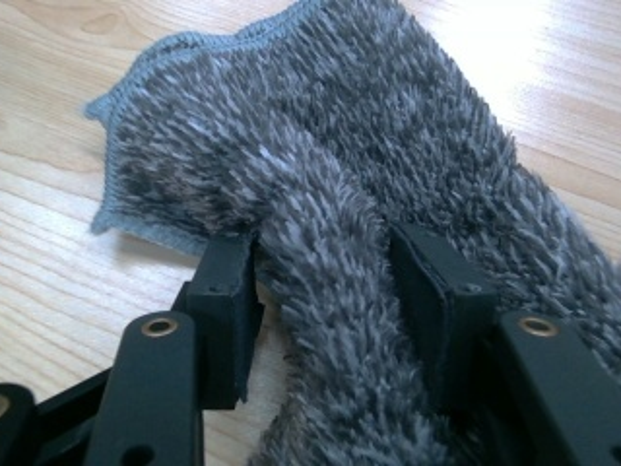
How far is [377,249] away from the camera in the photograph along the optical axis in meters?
0.091

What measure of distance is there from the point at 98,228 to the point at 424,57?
10.4 centimetres

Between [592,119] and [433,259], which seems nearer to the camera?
[433,259]

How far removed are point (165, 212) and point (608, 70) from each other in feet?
0.597

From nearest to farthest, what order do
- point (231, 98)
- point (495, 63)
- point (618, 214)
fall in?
point (231, 98) < point (618, 214) < point (495, 63)

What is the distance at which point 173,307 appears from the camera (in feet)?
0.257

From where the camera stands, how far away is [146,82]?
0.098m

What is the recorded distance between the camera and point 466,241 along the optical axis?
10.0 cm

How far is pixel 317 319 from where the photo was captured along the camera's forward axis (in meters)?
0.079

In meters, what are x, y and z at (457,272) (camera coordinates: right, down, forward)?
(0.026, 0.007, 0.076)

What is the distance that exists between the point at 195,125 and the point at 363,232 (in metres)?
0.045

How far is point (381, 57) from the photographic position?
0.113 m

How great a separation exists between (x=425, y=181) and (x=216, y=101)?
54 millimetres

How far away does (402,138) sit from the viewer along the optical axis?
0.108 meters

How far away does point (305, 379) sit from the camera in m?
0.079

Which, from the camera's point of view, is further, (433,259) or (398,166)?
(398,166)

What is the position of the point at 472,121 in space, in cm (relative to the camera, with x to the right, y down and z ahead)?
(3.9, -2.7, 10.5)

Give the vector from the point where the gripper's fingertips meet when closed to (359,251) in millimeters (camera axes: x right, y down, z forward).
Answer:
(7, -3, -25)

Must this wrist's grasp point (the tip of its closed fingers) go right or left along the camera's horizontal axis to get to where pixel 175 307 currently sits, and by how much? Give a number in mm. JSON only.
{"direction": "left", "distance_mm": 28}

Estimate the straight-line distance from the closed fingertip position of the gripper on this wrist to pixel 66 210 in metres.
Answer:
0.080

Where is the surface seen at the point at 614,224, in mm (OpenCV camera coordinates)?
(97, -3, 140)

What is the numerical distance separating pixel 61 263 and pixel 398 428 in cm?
10.2

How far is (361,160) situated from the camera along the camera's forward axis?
10.9 centimetres

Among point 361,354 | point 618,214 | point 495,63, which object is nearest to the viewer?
point 361,354

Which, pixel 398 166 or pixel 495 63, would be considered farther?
pixel 495 63

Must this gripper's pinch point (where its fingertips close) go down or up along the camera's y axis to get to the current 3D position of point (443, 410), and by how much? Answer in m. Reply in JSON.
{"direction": "down", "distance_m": 0.024}

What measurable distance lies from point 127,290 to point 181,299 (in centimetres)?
4.6
